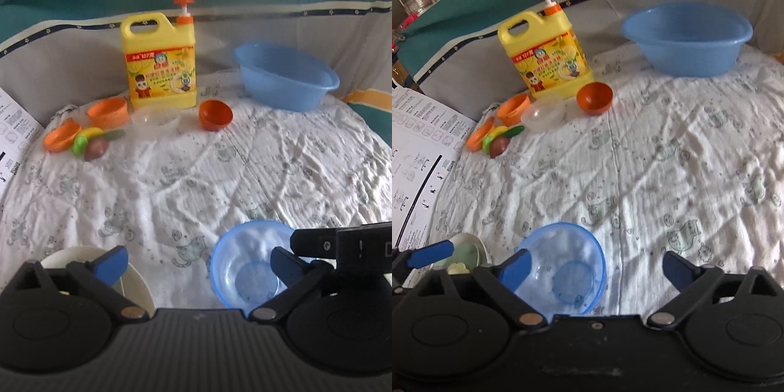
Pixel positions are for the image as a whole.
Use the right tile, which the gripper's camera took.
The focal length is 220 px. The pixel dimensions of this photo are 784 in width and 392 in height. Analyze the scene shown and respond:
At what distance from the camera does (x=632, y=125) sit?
0.344 meters

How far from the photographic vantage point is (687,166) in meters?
0.260

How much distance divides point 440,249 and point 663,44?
1.393ft

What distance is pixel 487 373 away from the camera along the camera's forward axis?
34 millimetres

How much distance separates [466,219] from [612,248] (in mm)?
289

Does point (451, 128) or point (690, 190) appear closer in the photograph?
point (690, 190)

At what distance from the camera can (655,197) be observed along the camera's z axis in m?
0.252

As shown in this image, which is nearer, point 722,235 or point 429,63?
point 722,235

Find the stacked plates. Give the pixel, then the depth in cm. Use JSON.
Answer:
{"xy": [467, 251], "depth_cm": 31.1}

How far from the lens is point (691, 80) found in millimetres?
351

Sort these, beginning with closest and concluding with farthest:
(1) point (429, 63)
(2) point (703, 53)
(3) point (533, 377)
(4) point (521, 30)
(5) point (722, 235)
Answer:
(3) point (533, 377), (5) point (722, 235), (2) point (703, 53), (4) point (521, 30), (1) point (429, 63)

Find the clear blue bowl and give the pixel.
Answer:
[563, 268]

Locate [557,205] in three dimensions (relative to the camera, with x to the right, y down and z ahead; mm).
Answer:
(-42, 13, 304)

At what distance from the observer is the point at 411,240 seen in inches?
16.68

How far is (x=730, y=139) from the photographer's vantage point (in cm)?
25.4

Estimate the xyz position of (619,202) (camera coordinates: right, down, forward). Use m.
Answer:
(0.038, 0.007, 0.270)

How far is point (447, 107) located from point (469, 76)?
0.563 feet

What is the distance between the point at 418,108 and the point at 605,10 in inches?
27.03

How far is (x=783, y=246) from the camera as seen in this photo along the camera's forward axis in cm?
15.7
